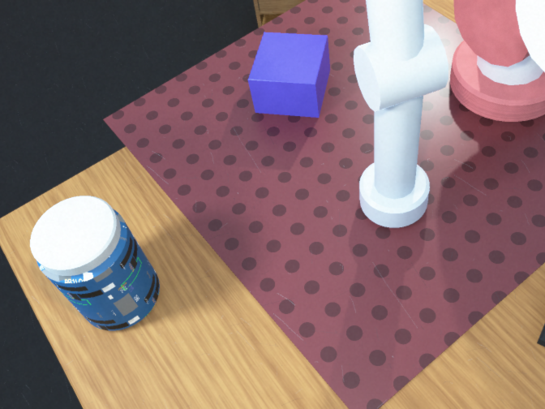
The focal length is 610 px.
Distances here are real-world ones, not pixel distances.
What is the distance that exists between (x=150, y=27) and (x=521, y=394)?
2.009 metres

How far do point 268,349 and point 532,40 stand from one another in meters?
0.394

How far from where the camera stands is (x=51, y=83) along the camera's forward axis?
2131 millimetres

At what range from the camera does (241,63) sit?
820 mm

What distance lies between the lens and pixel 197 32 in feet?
7.187

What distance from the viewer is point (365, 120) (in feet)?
2.406

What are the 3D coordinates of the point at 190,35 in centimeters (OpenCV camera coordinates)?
(-29.0, -60.3, 218.5)

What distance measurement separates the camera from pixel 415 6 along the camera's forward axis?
45.1 centimetres

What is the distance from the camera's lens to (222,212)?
0.684 m

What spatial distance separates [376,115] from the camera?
0.540 meters

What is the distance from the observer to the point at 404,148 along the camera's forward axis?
21.87 inches

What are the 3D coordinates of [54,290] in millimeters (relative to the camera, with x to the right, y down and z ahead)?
(-231, 92, 656)

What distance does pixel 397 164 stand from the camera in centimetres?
57.4

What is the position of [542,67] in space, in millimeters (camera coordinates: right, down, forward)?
(127, -64, 281)

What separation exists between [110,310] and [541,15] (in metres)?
0.452
